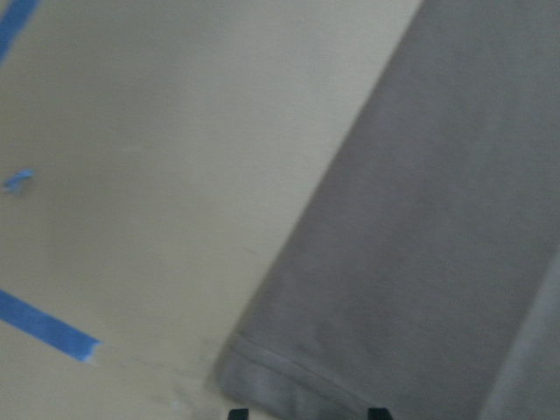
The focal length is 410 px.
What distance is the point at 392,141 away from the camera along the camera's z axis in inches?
7.01

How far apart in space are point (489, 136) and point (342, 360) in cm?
11.7

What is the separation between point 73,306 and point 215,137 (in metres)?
0.089

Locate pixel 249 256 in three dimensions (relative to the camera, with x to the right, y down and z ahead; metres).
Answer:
(-0.013, 0.019, 0.170)

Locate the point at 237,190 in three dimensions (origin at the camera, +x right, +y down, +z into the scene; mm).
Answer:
(-18, -9, 172)

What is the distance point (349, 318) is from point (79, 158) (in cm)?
13.0

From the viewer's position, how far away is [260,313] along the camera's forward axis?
0.552 ft

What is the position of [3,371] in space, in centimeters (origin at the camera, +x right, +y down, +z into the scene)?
(-11.0, 6.3, 16.0)

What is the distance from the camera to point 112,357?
16.3 cm

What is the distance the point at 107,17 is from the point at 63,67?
2.9 cm

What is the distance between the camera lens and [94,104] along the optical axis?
170 millimetres

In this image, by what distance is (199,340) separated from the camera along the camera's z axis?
0.166 meters

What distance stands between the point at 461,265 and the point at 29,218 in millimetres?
182

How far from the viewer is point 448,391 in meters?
0.171

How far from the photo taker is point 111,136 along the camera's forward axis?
0.170 metres

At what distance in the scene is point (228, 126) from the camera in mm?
173

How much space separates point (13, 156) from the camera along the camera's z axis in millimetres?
166

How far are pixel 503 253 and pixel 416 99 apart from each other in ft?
0.255
